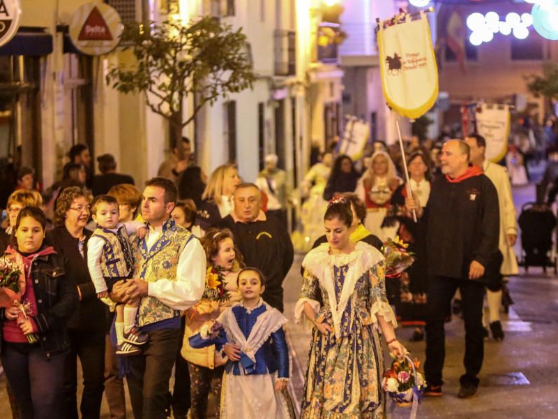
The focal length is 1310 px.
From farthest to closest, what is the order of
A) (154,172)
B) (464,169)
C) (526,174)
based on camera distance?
(526,174) → (154,172) → (464,169)

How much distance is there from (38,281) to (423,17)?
5.10 metres

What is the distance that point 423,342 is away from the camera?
1378 centimetres

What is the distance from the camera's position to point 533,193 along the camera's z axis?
42.5 metres

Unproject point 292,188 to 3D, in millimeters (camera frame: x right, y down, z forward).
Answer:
(347, -543, 33381)

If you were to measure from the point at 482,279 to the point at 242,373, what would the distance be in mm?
2987

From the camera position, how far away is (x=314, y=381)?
8.47 metres

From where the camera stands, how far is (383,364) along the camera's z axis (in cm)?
864

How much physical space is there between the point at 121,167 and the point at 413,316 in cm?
970

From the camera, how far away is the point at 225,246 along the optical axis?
9.01 m

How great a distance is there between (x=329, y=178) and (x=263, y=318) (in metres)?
12.7

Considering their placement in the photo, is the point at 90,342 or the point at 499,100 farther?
the point at 499,100

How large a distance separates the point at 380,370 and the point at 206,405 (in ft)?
4.89

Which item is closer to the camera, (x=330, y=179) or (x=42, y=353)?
(x=42, y=353)

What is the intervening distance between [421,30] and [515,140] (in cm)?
4735

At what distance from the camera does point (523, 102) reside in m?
64.7

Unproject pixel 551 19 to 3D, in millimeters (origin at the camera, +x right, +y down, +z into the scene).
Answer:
(6107, -4262, 29317)

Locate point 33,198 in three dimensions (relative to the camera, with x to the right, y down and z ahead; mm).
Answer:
(-1830, -81, 9760)

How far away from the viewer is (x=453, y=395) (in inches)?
434

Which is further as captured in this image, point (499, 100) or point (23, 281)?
point (499, 100)

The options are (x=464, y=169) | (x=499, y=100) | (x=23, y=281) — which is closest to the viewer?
(x=23, y=281)

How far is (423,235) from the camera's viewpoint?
13.8 metres

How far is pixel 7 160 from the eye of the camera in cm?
1812
